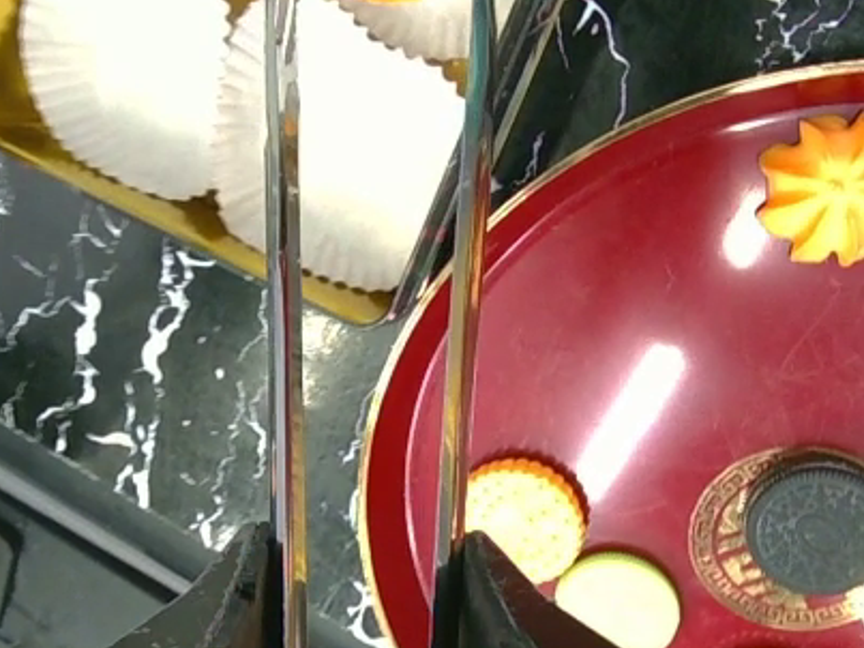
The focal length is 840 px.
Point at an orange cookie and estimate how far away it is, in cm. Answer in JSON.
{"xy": [839, 185], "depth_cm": 23.4}
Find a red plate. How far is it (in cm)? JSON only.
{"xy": [659, 346], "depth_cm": 27.8}
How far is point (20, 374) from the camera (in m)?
0.38
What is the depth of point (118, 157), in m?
0.30
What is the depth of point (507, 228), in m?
0.27
